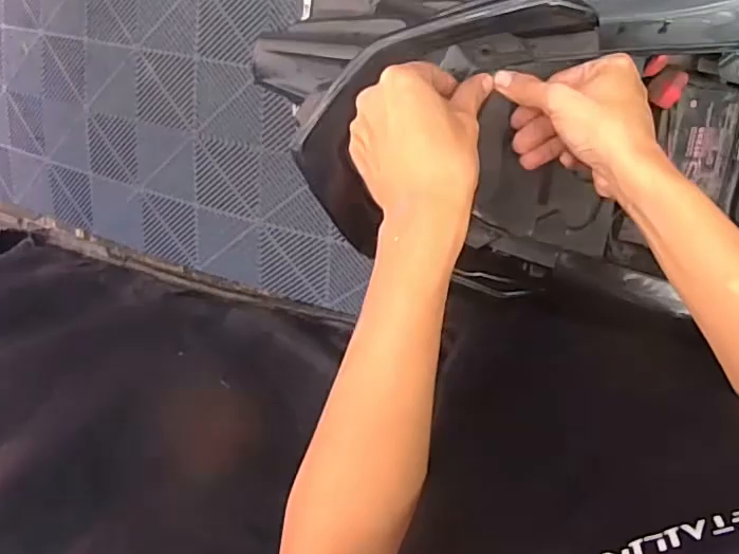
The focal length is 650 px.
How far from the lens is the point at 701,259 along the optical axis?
343mm

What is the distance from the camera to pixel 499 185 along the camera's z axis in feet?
1.626

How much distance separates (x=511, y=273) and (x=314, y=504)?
0.896 feet

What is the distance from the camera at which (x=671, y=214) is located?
0.356m

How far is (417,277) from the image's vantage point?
1.199 feet

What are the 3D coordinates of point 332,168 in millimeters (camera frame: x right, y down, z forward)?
(-26, -75, 450)

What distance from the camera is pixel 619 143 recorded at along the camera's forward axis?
370 mm

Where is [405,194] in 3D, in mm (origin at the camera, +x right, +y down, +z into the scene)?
(22, -49, 389)

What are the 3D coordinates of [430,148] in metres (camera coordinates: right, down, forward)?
(0.037, -0.077, 0.383)

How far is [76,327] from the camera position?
5.011ft

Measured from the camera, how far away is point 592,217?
0.505 metres

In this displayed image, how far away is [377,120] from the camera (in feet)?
1.305

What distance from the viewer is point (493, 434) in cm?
41.4
